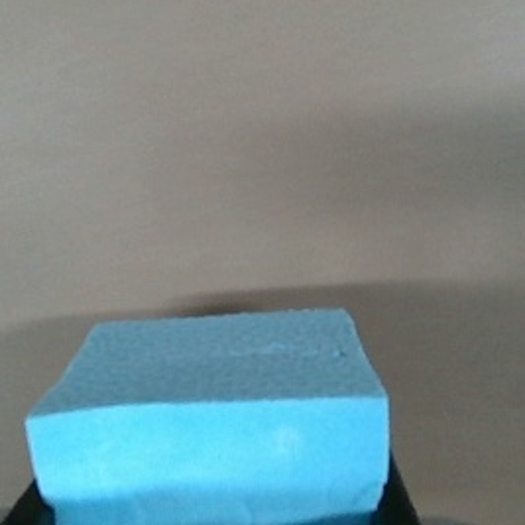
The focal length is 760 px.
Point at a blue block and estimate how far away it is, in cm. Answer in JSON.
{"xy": [213, 449], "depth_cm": 11.9}
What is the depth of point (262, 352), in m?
0.143
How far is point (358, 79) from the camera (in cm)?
20.7
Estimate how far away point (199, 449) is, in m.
0.119
